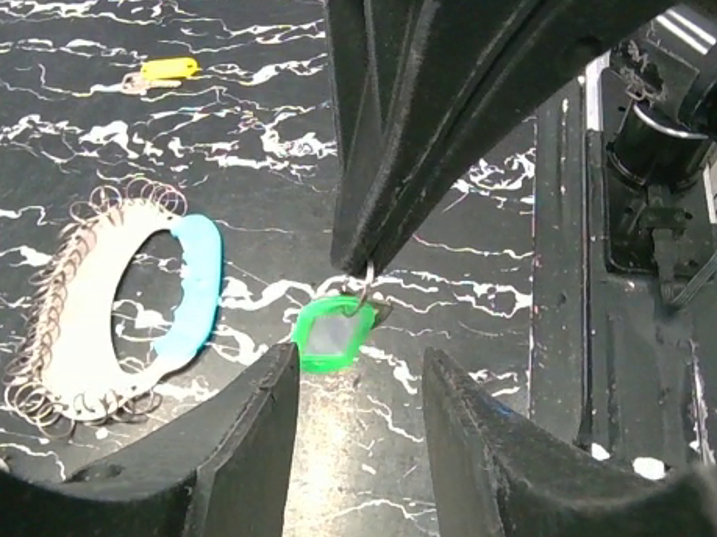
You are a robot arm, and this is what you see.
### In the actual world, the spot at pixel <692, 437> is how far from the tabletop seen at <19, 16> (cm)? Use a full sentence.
The tabletop seen at <19, 16> lies at a distance from the spot at pixel <692, 437> of about 68.8 cm.

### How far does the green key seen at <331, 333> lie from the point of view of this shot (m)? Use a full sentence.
Along the camera's viewing axis, the green key seen at <331, 333> is 0.176 m out.

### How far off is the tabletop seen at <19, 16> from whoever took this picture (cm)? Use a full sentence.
The tabletop seen at <19, 16> is at a depth of 61.2 cm.

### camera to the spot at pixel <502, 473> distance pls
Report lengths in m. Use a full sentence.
From the lens, the spot at pixel <502, 473> is about 0.073 m away.

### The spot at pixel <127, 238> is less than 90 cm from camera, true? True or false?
True

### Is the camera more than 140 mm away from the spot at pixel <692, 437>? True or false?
True

